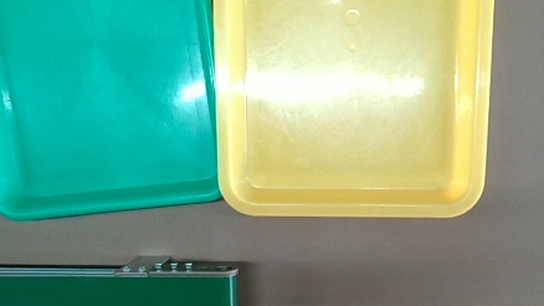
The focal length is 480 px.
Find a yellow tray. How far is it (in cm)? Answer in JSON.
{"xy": [353, 15], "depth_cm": 47.8}
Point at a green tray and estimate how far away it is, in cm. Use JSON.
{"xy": [80, 9], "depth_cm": 47.9}
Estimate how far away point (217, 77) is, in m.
0.468
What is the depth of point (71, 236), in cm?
51.8
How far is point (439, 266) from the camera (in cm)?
52.1
